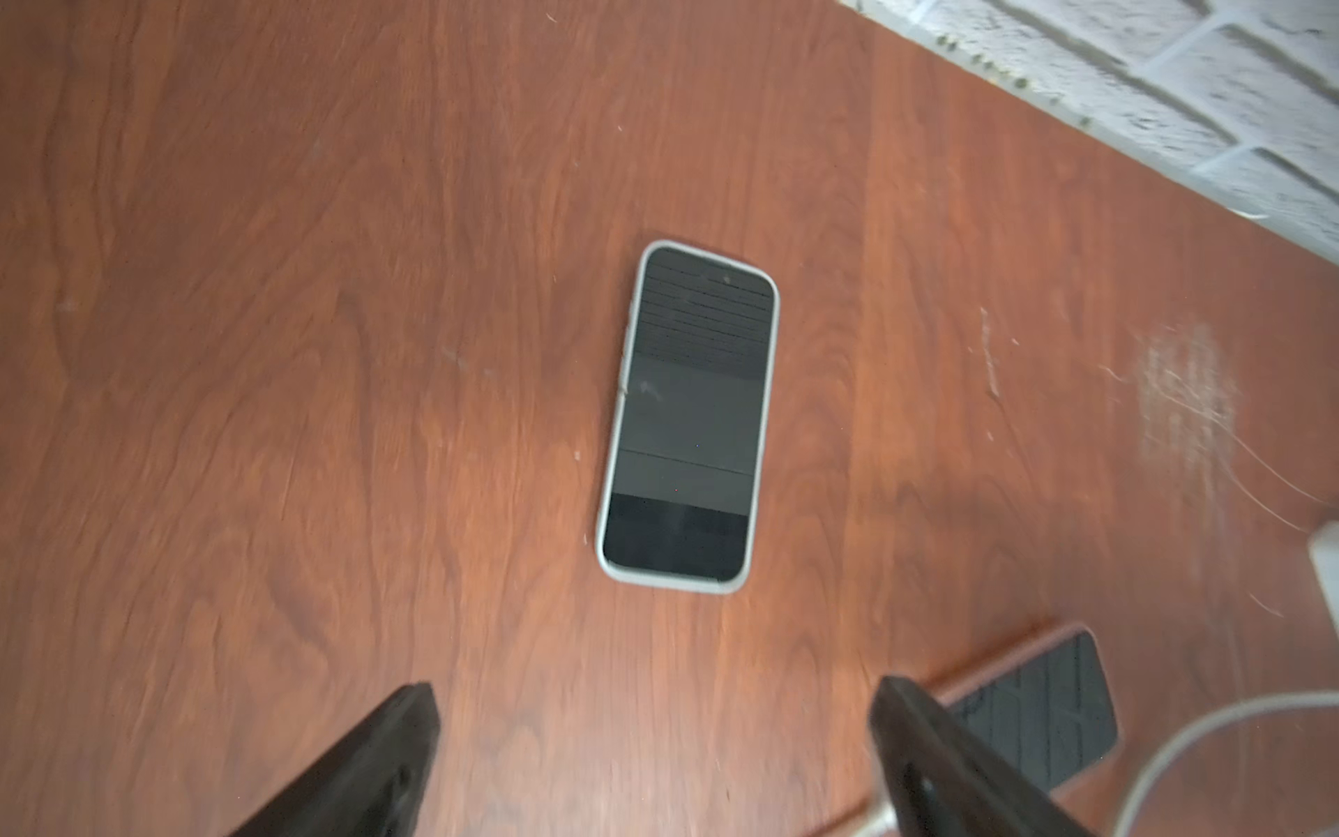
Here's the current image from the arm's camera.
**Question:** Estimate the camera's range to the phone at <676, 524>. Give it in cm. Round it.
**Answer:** 21

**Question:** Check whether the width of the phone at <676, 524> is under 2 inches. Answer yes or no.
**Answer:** no

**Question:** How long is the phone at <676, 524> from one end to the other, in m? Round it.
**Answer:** 0.15

